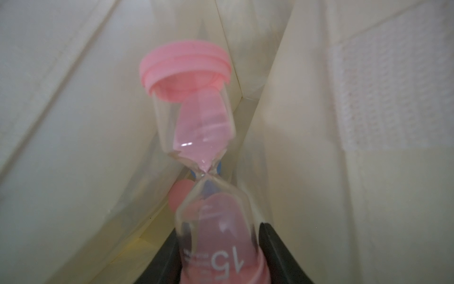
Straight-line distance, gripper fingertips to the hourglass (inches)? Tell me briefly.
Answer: About 0.9in.
